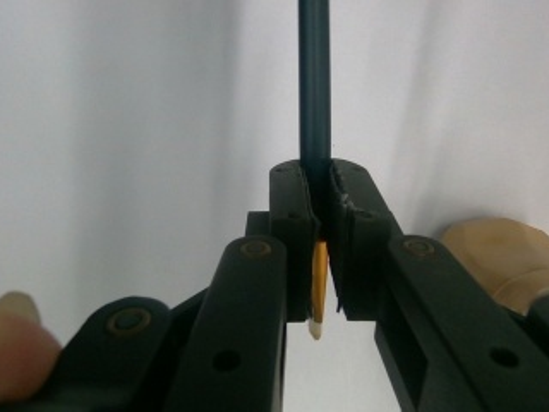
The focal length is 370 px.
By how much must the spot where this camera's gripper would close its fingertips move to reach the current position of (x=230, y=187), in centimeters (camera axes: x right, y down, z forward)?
(-3.9, -1.7, 10.1)

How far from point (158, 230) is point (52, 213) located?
0.196 feet

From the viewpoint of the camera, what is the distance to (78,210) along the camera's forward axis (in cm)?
21.7

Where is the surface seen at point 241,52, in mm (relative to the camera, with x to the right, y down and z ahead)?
(-17, -78, 190)

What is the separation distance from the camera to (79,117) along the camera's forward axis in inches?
7.91

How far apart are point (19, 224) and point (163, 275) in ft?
0.280

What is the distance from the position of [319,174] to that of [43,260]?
20.1 centimetres

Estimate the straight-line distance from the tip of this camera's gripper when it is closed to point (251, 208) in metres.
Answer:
0.108

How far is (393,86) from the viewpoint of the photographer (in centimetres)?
19.4

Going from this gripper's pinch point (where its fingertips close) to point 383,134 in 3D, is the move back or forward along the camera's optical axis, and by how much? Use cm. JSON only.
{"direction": "forward", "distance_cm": 9.1}

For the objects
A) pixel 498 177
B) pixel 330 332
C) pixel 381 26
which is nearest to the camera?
pixel 381 26

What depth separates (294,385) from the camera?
0.840 ft

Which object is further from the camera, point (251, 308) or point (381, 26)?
point (381, 26)

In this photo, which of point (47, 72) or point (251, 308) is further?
point (47, 72)

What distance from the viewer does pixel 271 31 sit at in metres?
0.187

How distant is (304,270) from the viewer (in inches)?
3.05

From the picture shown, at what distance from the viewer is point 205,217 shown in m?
0.218

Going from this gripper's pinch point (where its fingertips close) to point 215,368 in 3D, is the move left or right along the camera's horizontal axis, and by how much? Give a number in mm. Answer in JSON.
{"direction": "left", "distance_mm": 23}

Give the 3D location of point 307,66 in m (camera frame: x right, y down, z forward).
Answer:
(0.008, -0.033, 0.089)

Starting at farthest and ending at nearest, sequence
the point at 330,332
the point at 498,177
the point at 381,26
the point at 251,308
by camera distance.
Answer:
1. the point at 330,332
2. the point at 498,177
3. the point at 381,26
4. the point at 251,308

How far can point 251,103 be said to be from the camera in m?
0.198

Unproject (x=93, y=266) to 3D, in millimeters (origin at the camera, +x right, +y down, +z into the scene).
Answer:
(-108, 36, 228)

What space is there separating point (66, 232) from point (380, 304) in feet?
0.660

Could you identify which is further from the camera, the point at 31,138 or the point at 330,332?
the point at 330,332

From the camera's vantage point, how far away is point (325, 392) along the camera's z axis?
258mm

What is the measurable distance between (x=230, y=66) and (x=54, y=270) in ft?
0.521

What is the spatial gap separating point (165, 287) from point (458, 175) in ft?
0.613
